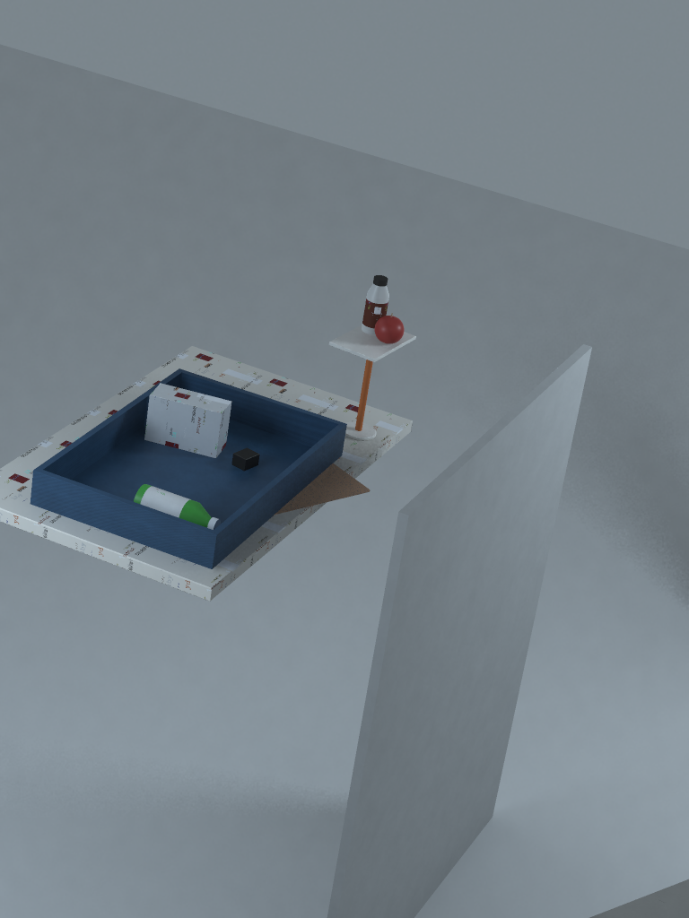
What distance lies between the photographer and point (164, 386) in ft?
15.362

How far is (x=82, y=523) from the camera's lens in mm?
4345

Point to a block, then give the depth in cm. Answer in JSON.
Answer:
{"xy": [245, 459], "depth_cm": 461.5}

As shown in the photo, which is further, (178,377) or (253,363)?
(253,363)

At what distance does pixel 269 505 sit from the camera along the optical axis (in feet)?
14.573

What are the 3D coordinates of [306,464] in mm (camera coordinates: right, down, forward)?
(-77, 12, 4569)

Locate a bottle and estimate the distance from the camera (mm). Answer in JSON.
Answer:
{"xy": [375, 304], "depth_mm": 4754}

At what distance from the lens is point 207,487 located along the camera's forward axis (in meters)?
4.542

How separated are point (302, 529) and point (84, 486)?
209.2cm

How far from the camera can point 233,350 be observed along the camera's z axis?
290.84 inches

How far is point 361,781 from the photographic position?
4.191 metres

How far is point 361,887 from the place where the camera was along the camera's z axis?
4427mm

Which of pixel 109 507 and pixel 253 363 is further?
pixel 253 363

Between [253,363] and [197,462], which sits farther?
[253,363]

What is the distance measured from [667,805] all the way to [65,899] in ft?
4.953

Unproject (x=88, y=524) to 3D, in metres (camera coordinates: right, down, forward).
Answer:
(-0.493, 0.127, 4.341)

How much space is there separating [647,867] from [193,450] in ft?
4.857

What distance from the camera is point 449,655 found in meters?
4.468

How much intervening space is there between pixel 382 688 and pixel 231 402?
92.7 centimetres
